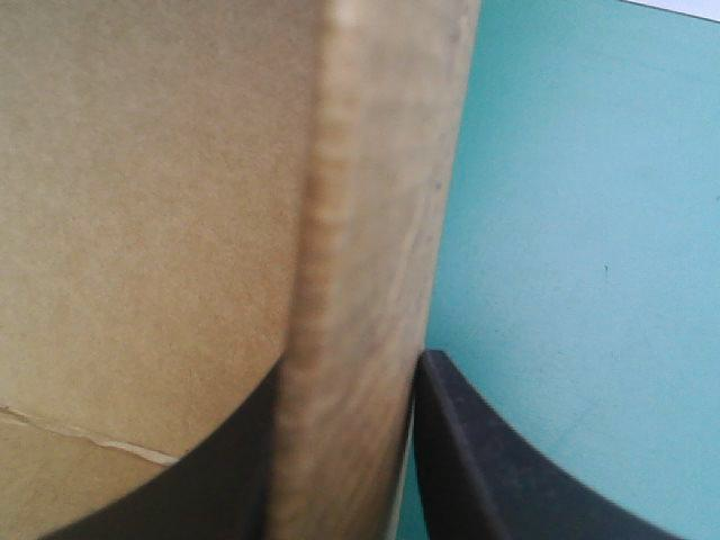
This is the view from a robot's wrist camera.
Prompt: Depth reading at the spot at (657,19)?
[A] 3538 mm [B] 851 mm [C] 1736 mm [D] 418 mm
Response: D

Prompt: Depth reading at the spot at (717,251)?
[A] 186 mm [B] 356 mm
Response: B

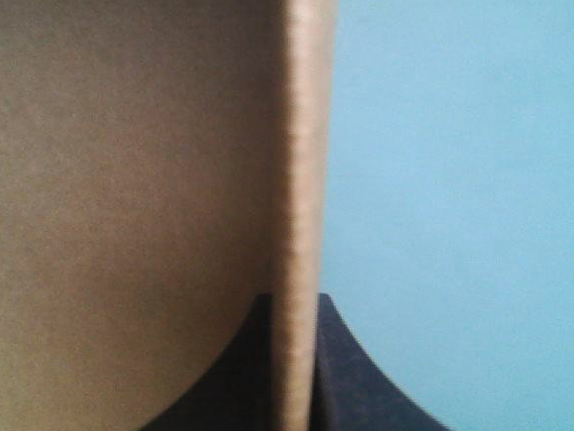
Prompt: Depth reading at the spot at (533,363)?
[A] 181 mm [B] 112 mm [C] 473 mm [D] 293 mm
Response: D

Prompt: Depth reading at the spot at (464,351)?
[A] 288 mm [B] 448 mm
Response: A

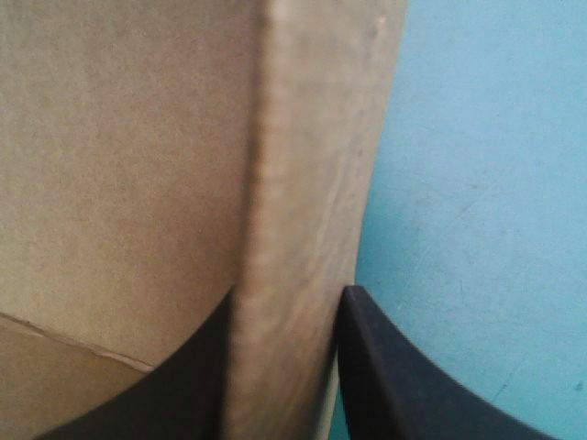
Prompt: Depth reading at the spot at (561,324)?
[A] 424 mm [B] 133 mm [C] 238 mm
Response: C

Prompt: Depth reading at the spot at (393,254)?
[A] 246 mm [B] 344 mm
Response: A

